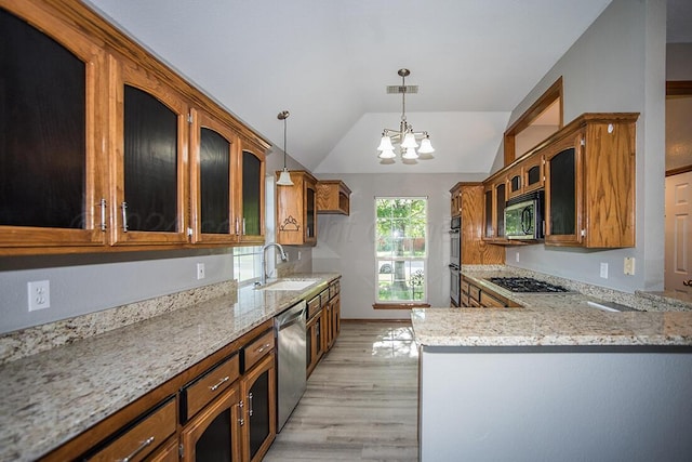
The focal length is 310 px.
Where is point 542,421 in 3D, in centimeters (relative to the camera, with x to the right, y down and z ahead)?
(80, 78, 128)

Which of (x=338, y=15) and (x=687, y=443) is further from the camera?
(x=338, y=15)

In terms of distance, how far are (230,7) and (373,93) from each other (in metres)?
2.16

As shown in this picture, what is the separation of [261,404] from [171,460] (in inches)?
31.7

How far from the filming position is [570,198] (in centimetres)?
220

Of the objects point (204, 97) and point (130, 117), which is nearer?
point (130, 117)

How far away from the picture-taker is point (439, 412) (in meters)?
1.30

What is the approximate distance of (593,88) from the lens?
242cm

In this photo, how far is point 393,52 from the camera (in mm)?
2889

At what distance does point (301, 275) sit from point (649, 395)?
3.48 m

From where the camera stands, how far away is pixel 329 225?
5.43 meters

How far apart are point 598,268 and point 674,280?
193cm

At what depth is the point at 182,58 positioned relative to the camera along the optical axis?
2.01 meters

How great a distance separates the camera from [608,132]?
1991 mm

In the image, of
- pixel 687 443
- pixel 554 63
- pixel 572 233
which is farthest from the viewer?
pixel 554 63

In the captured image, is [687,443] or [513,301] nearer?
[687,443]

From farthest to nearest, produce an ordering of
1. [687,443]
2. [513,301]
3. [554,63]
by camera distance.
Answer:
[554,63] > [513,301] > [687,443]

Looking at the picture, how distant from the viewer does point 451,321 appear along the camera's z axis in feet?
4.52

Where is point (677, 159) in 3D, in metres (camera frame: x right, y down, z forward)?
(3.47, -0.75, 3.27)

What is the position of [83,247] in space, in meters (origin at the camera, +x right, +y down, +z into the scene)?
(-0.92, 0.06, 1.09)

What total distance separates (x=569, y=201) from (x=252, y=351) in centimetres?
233

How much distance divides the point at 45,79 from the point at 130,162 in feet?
1.21

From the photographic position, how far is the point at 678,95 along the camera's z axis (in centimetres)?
244
